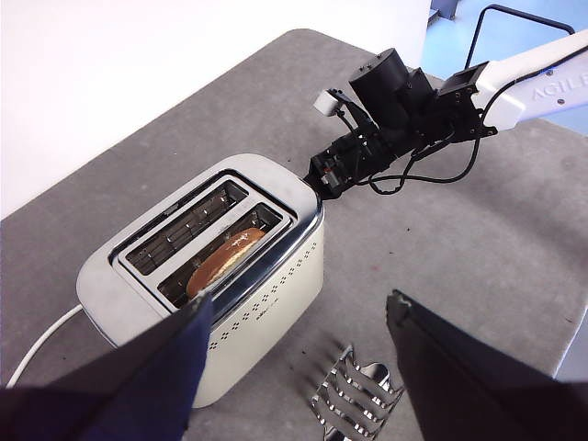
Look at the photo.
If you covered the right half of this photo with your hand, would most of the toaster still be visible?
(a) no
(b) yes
b
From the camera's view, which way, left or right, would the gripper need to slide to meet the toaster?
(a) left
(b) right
a
